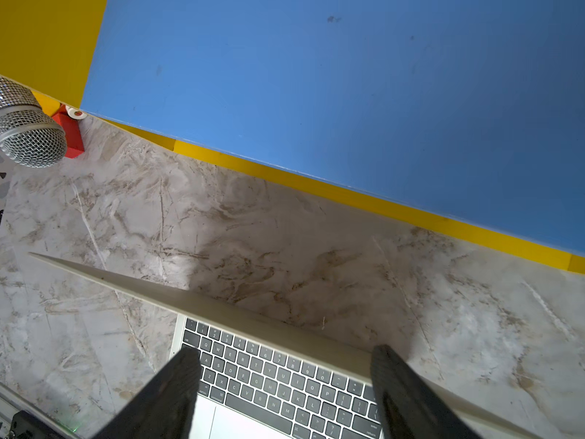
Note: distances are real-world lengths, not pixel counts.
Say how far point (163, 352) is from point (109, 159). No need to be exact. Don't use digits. Three hundred millimetres.
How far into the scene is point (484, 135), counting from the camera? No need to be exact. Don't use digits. One hundred fifty-seven millimetres.
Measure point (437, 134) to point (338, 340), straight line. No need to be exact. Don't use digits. Two hundred forty-five millimetres.
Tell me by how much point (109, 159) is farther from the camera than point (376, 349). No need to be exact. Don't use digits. Three hundred millimetres.
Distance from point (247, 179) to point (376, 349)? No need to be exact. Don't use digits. Two hundred eighty-three millimetres.
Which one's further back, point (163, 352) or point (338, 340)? Point (163, 352).
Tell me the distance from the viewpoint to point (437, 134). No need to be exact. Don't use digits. One hundred sixty-three millimetres.
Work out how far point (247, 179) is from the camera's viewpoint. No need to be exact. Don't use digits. Three hundred forty-five millimetres.
